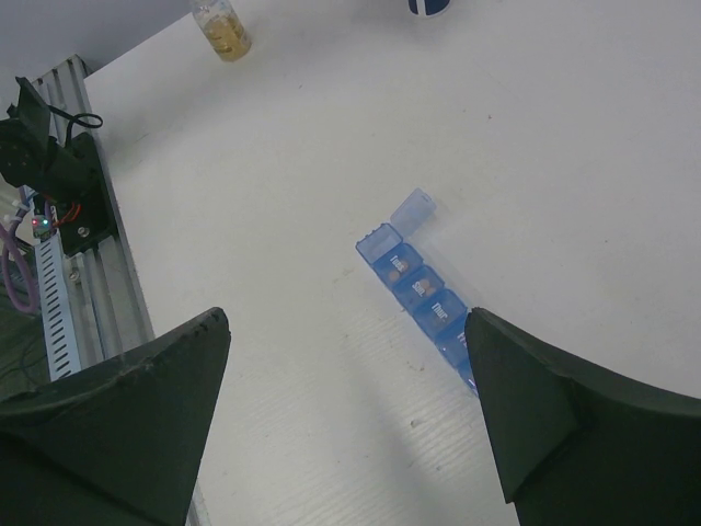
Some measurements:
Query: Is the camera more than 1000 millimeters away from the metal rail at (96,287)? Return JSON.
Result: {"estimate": false}
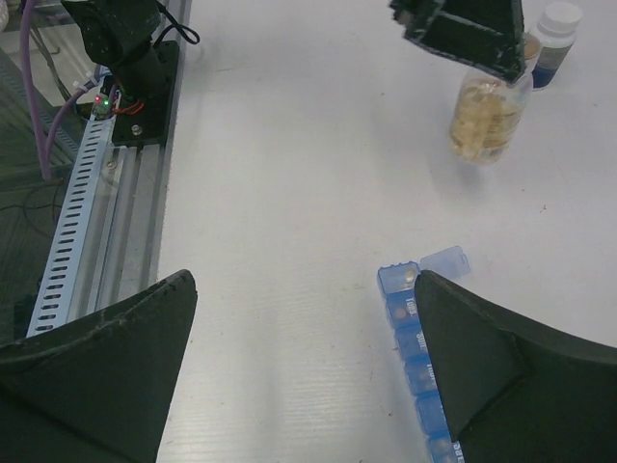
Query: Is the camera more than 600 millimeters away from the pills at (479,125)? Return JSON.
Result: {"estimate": false}
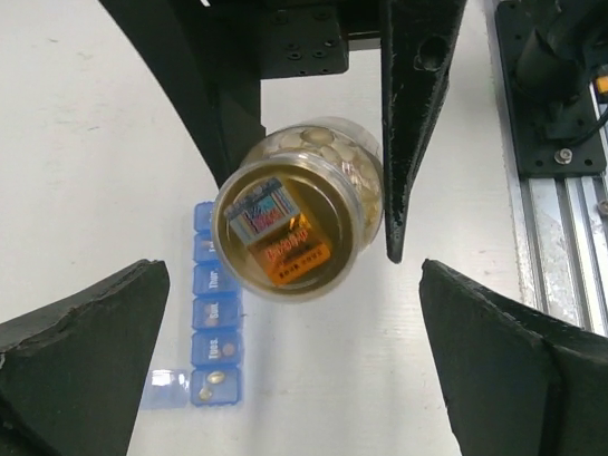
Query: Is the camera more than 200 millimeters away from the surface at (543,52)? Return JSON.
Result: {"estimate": true}
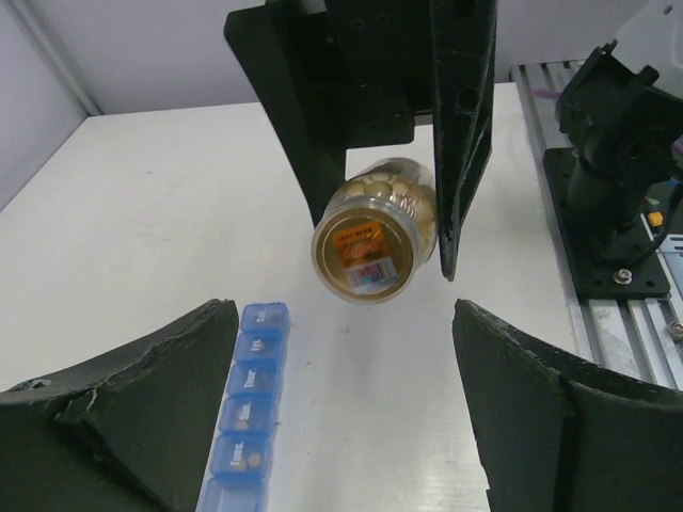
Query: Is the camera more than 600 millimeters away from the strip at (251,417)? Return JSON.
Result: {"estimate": false}
